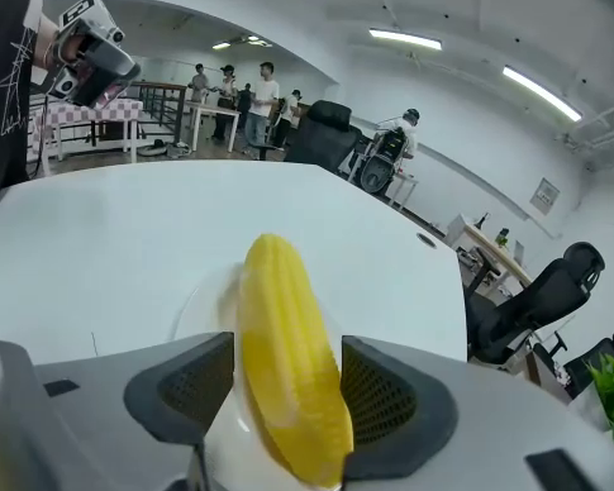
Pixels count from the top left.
Find a plate and give the pixel.
(205, 305)
For this image, determine the depth of pixel (379, 299). Use cm. Number only.
23.5
From the camera's point of view, is pixel (172, 258) more than 8 centimeters away? (Y/N)
Y
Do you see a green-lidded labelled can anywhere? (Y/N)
N
